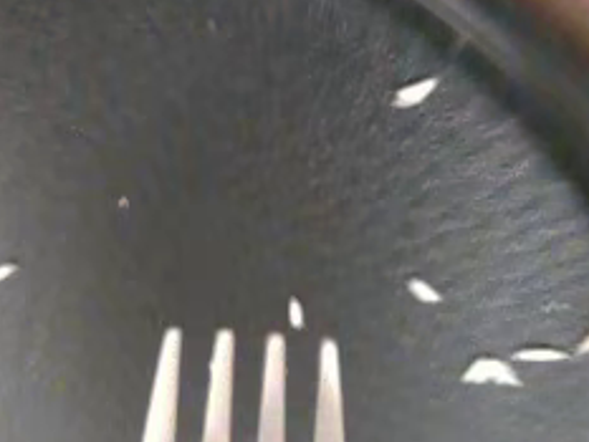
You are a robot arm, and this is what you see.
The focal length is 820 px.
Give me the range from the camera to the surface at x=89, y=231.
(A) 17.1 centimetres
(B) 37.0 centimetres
A
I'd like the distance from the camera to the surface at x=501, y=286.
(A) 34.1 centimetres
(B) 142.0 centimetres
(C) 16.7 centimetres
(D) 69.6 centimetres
C
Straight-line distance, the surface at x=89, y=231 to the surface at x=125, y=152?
2.0 centimetres
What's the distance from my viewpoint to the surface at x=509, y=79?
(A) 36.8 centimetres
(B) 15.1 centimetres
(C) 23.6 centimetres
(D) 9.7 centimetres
B
